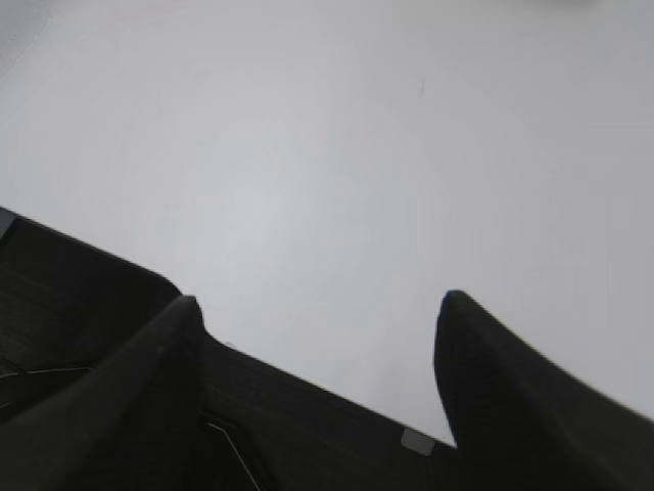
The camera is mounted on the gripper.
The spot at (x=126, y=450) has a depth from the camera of 7.6 centimeters.
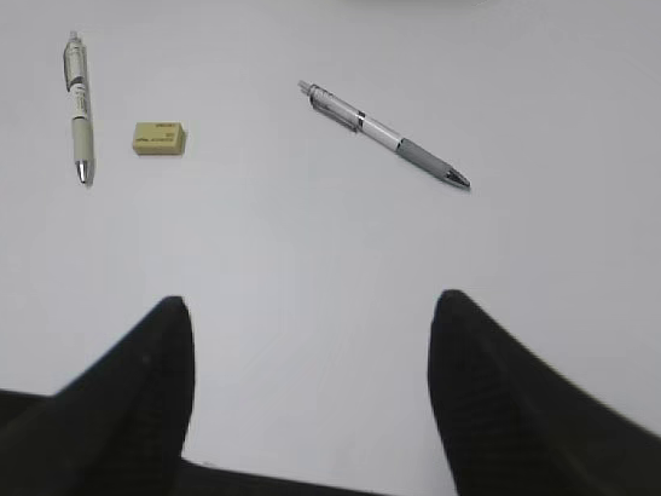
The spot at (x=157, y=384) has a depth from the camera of 9.7 centimeters.
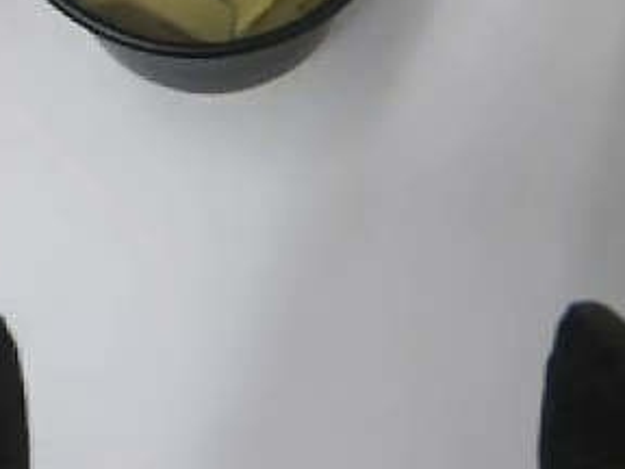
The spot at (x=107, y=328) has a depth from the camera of 29.4 centimeters.
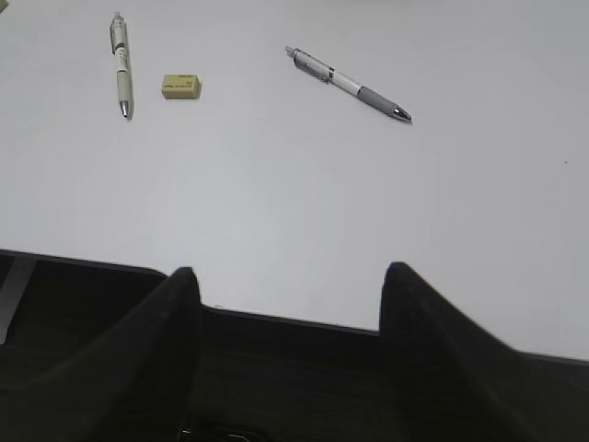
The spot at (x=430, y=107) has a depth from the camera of 40.9 centimeters.
